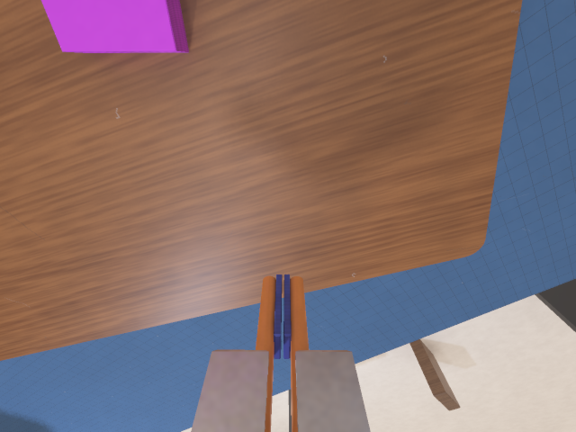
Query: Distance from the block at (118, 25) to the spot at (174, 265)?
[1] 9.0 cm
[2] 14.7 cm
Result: [2]
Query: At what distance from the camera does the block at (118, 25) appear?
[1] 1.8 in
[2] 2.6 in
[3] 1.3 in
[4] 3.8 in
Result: [4]
